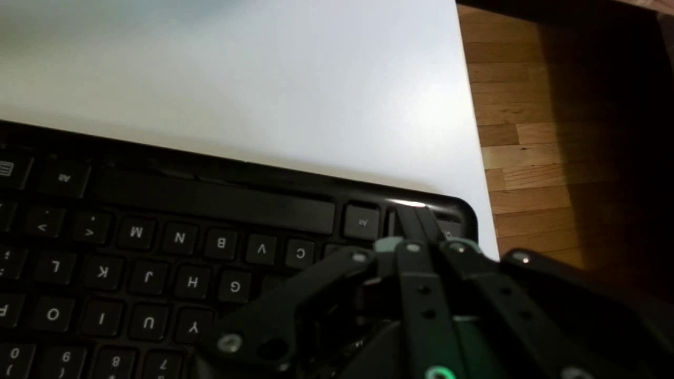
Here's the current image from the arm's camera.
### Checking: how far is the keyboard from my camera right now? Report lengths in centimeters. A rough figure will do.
Roughly 19cm.

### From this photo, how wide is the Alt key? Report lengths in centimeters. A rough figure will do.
About 2cm across.

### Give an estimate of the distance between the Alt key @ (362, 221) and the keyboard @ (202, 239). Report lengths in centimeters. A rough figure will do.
Around 8cm.

